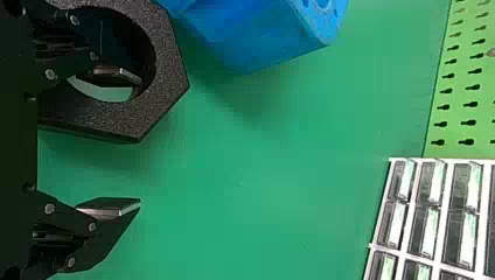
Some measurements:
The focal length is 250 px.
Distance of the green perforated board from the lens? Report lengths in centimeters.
approx. 56.2 cm
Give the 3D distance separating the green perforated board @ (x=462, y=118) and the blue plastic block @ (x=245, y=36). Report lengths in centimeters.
approx. 61.5 cm
